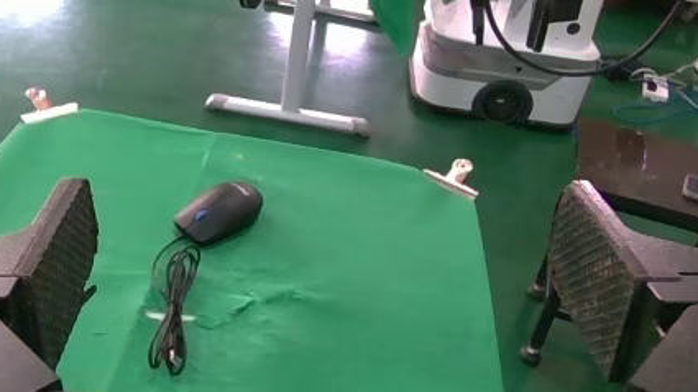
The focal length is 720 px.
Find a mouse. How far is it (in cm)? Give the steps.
Pixel: (219, 215)
Opposite edges: (182, 236), (258, 190)
Apparent size = √((258 − 182)² + (236 − 190)²) = 89 px
Real size ≈ 10.0 cm
Depth = focal length × real size ÷ apparent size = 720 × 10.0 ÷ 89 = 80.9 cm
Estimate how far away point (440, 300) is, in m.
0.730
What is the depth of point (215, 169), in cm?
89.5
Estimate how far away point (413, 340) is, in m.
0.681
